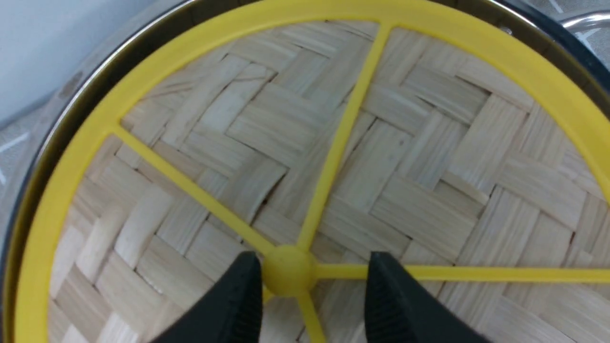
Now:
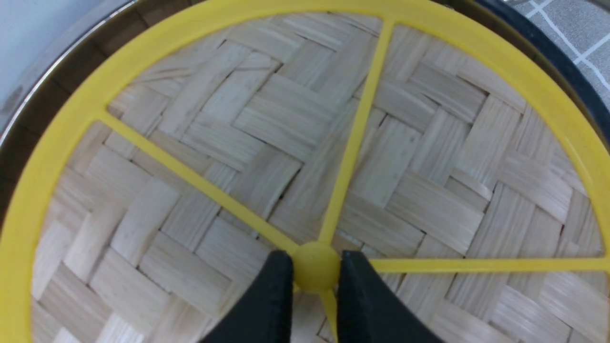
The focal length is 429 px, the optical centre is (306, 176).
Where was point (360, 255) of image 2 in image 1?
on the gripper
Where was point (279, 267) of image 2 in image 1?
on the gripper
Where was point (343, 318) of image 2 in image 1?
on the gripper
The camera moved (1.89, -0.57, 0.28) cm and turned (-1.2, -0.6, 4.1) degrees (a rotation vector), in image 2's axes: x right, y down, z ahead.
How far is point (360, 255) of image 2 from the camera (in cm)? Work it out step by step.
In image 1: it moves with the camera, so can't triangulate
Depth: about 11.2 cm
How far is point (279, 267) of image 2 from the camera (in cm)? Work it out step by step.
In image 1: it moves with the camera, so can't triangulate
Depth: about 10.4 cm
